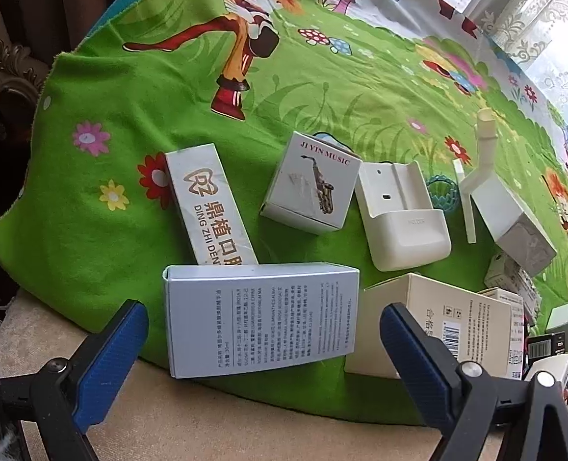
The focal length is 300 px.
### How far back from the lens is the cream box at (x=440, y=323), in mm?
131 mm

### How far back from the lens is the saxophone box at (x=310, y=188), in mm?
147 mm

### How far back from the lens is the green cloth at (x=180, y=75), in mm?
168 mm

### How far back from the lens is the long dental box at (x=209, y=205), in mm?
155 mm

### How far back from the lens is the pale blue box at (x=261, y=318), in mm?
116 mm

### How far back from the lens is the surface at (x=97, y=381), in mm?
66 mm

